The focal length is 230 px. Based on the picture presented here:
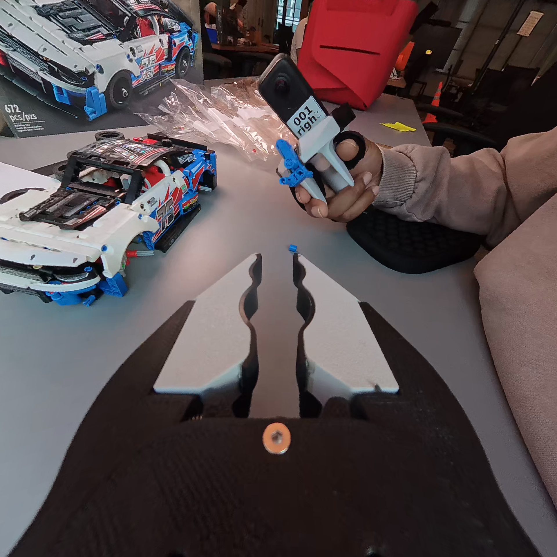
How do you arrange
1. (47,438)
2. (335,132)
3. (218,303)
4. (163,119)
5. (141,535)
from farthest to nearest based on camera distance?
(163,119) > (335,132) > (47,438) > (218,303) > (141,535)

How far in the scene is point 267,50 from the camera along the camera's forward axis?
3.036 metres

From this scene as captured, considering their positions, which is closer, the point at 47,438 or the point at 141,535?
the point at 141,535

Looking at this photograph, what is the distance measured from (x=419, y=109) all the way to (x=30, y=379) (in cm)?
166.7

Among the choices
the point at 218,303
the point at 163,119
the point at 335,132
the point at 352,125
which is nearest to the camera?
the point at 218,303

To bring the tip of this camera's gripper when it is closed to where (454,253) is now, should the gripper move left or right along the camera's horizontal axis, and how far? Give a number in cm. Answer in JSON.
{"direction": "right", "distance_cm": 22.4}

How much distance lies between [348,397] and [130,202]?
0.249 m

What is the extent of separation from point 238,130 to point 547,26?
7.499 m

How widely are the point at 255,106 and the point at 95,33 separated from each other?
0.913 feet

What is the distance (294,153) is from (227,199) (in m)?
0.200

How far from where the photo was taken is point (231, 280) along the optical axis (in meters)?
0.108

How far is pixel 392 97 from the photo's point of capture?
4.097 feet

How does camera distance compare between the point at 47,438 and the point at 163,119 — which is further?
the point at 163,119

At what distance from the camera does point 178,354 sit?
7.3 centimetres

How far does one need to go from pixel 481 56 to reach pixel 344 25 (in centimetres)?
633.5

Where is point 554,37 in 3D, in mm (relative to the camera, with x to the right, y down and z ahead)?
(4976, -4348, 4212)

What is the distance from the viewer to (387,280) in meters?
0.268

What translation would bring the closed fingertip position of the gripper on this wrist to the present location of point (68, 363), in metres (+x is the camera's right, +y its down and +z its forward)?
(-0.145, 0.073, 0.008)

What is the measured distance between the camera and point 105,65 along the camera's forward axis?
41.5cm

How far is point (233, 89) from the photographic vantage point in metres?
0.541

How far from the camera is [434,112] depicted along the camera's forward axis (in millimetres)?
1175

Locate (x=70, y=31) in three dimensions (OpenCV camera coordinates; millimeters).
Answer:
(-324, -386, 365)

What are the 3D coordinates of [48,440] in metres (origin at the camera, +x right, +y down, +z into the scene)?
(-0.130, 0.091, 0.132)

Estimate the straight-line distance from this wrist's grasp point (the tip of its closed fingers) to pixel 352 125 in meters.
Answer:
0.688

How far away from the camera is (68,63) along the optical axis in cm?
38.0

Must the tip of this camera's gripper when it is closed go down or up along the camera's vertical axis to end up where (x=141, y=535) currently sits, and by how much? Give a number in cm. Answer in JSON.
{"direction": "down", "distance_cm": 5.6}

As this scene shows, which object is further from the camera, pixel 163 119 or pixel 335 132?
pixel 163 119
